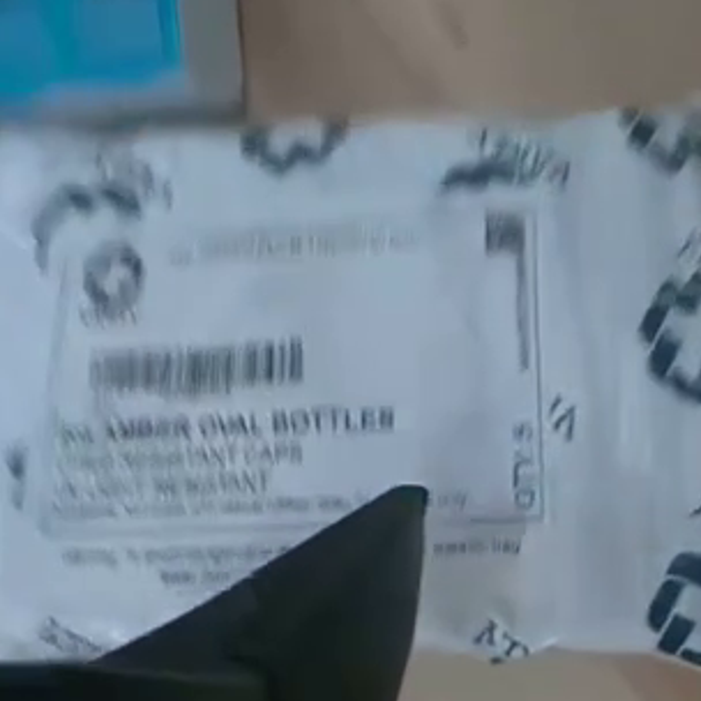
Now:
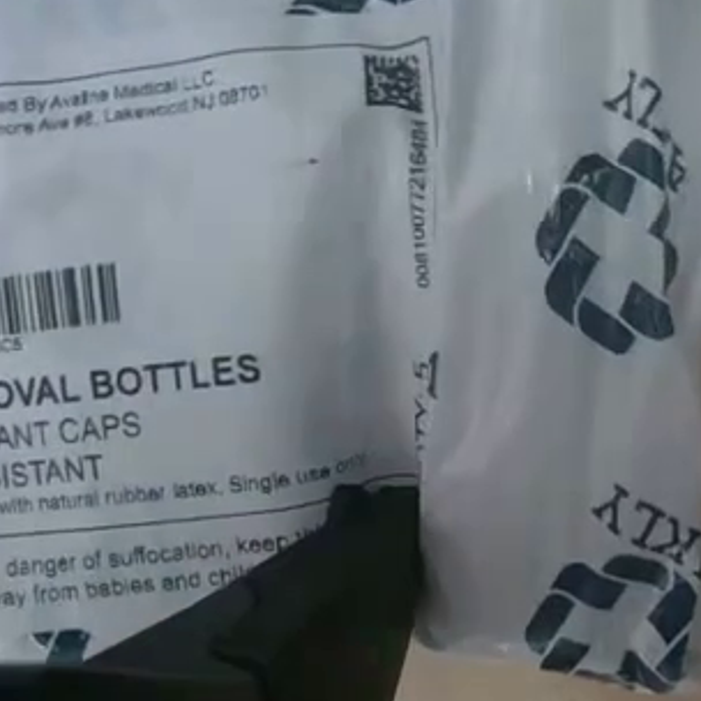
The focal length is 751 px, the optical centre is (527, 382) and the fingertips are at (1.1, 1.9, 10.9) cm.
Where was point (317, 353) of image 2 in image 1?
[436, 411]
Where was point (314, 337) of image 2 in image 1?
[436, 399]
